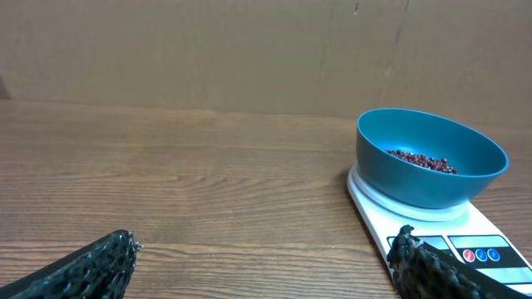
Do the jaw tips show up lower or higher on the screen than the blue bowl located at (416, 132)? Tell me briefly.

The jaw tips are lower in the camera image.

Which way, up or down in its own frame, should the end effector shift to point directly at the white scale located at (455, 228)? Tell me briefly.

The gripper should go down.

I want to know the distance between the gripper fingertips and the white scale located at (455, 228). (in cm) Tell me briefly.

I'd put it at 31.1 cm.

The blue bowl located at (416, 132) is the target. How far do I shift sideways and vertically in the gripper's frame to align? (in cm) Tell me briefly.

The gripper should go 22.6 cm right and 8.2 cm down.

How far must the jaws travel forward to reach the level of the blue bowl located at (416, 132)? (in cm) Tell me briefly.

30.5 cm in the pointing direction.

